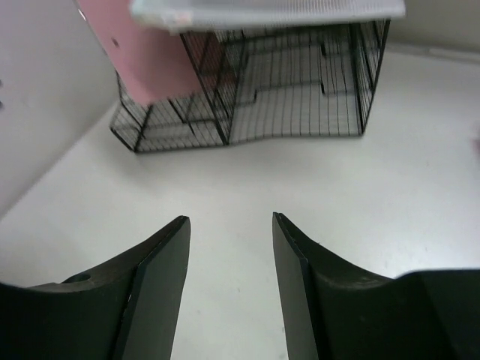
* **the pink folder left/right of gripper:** left
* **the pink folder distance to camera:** 347 mm
